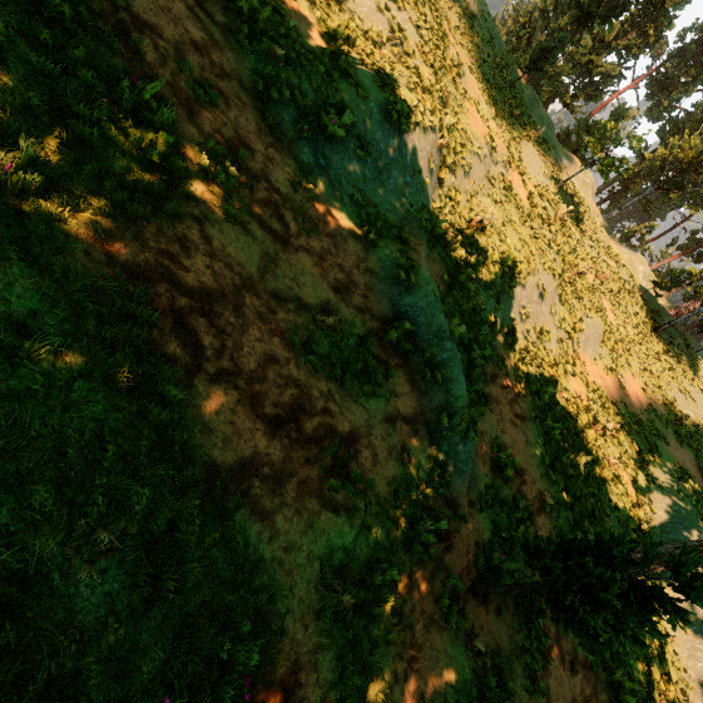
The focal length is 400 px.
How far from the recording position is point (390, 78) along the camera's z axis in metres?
10.1

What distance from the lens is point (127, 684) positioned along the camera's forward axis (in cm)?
300

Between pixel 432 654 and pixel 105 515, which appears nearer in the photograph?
pixel 105 515

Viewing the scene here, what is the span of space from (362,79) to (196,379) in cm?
851

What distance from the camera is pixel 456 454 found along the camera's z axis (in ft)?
27.1

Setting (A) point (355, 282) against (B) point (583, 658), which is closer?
(A) point (355, 282)

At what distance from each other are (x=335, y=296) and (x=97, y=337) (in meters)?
4.19

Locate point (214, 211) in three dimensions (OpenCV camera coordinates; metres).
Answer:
(-1.89, -1.95, 5.51)

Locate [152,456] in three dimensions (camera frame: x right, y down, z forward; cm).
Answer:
(-176, 93, 356)

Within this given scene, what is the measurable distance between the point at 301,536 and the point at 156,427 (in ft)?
7.28

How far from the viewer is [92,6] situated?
494 centimetres

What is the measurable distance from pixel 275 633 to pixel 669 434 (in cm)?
2336

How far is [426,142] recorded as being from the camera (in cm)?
1041

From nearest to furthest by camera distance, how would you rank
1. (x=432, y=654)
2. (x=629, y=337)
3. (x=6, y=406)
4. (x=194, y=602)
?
(x=6, y=406) → (x=194, y=602) → (x=432, y=654) → (x=629, y=337)

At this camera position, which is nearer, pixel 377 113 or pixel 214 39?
pixel 214 39

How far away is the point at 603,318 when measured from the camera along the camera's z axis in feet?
63.3

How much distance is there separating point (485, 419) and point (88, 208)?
31.6ft

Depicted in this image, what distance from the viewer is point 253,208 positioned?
6.17 metres

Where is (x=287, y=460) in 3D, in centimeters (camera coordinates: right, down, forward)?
(-80, 136, 505)

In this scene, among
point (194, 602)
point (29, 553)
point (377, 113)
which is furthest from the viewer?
point (377, 113)

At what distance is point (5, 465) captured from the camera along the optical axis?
256cm

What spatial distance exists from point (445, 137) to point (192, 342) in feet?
35.8

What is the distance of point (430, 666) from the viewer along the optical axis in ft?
19.7
